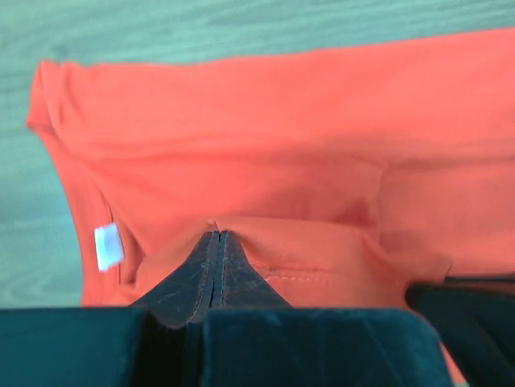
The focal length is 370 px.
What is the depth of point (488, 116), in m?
0.26
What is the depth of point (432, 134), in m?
0.26
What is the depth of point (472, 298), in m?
0.16
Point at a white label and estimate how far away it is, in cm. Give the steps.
Location: (109, 249)
Opposite edges: (105, 226), (112, 266)
Apparent size = √((112 - 105)² + (266 - 226)²) = 41 px
Actual size ≈ 2.8 cm
Depth = focal length × actual size / apparent size = 370 × 2.8 / 41 = 25.3 cm
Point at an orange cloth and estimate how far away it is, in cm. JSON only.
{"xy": [371, 169], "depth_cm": 26.4}
